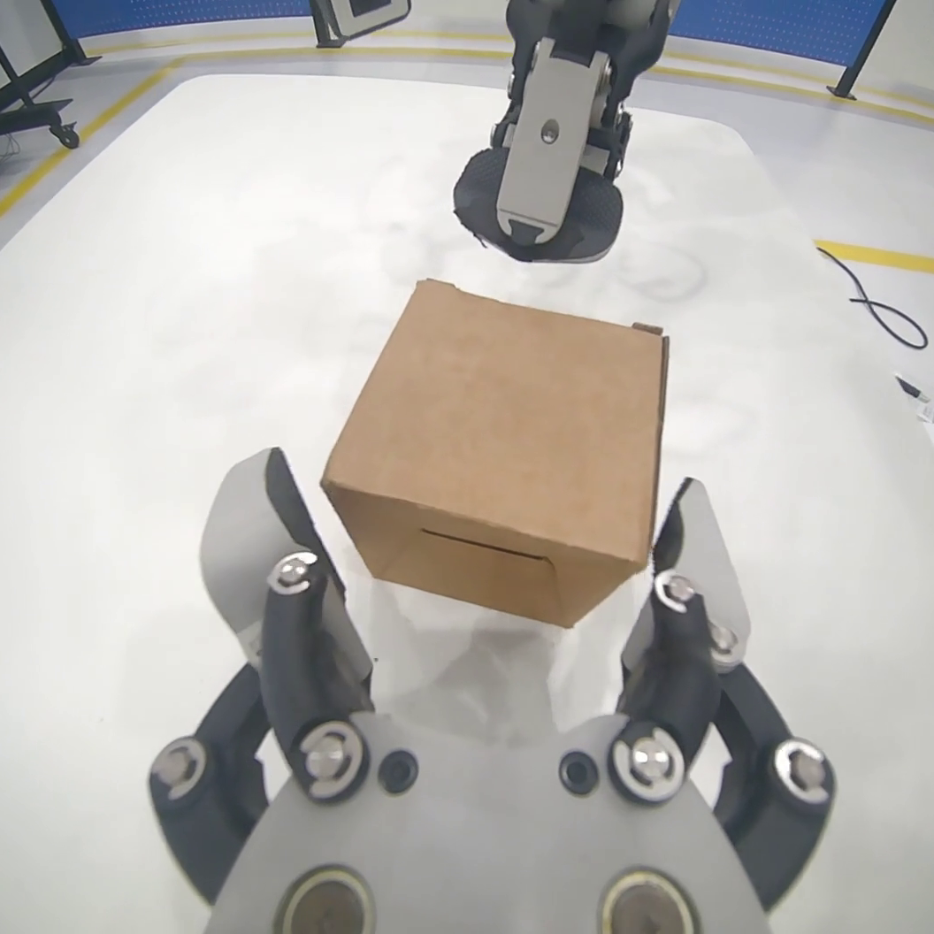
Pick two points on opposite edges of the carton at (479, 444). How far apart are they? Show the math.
Actual size ≈ 7.7 cm
Edges: (351, 412), (657, 490)
Size in pixels = sqrt((657 - 351)^2 + (490 - 412)^2) = 316 px
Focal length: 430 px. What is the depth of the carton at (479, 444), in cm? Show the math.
Depth = focal length * actual size / size in pixels = 430 * 7.7 / 316 = 10.5 cm
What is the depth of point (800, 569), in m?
0.182
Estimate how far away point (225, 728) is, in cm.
7.5
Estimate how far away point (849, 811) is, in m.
0.134
